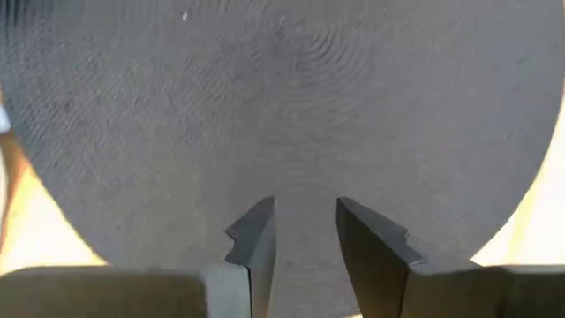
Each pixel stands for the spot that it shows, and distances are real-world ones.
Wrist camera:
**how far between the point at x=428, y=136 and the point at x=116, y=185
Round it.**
21 cm

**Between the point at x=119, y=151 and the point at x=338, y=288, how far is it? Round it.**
17 cm

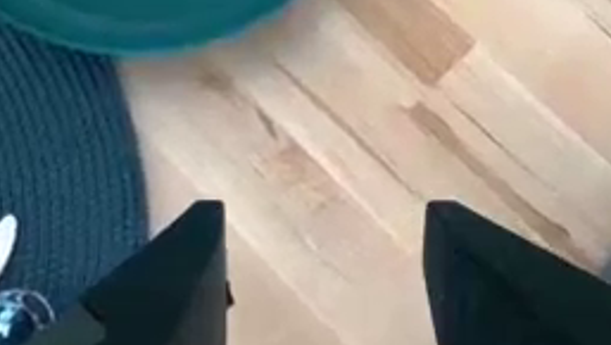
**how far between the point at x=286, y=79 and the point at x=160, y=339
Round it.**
28 cm

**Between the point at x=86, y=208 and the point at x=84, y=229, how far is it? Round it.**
1 cm

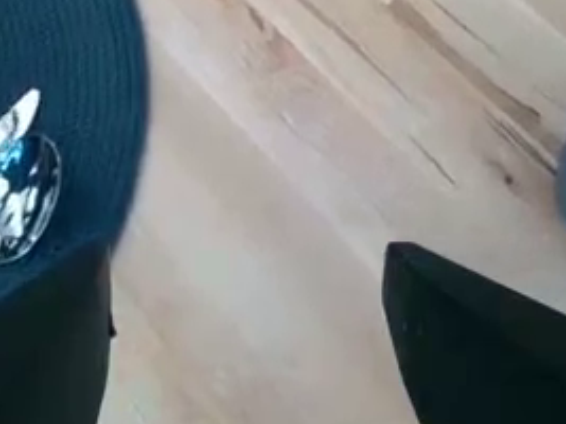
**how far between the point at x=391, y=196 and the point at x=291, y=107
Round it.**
6 cm

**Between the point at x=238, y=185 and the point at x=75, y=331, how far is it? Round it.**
24 cm

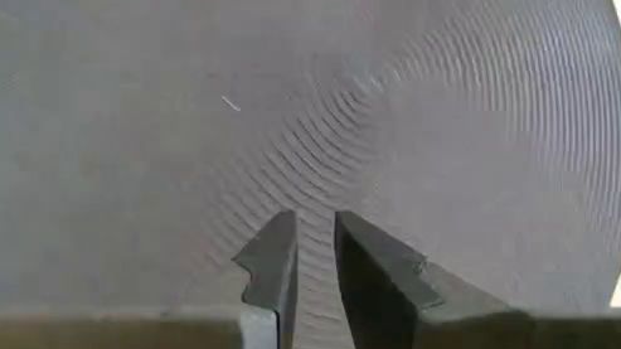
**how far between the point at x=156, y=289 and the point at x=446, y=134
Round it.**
16 cm

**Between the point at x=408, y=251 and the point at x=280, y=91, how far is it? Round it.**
12 cm

